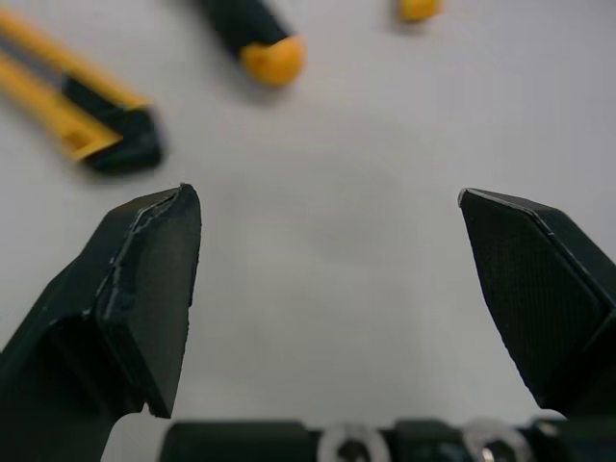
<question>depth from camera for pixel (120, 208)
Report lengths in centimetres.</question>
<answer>7.2 cm</answer>
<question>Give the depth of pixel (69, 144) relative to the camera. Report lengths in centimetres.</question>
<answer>15.1 cm</answer>
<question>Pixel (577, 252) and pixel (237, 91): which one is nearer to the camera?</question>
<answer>Pixel (577, 252)</answer>
